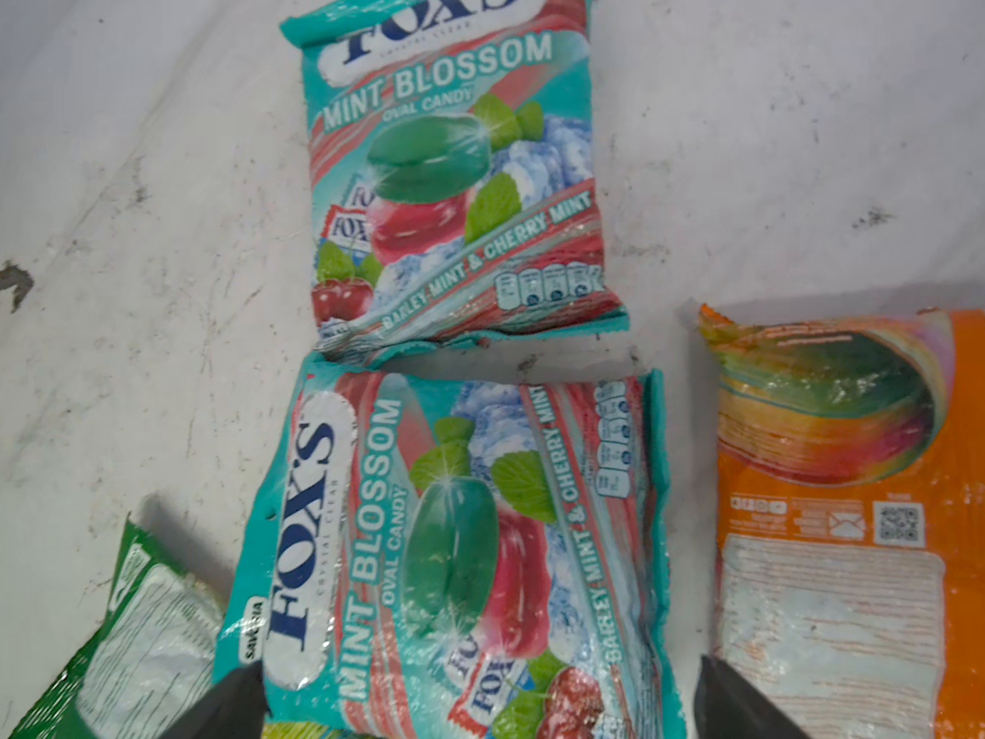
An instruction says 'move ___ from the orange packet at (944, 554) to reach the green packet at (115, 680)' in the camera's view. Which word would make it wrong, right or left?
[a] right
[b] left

a

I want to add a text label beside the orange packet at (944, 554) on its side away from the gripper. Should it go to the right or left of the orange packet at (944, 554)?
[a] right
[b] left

a

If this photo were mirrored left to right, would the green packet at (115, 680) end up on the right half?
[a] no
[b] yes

b

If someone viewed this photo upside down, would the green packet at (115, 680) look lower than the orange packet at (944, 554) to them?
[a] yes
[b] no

b

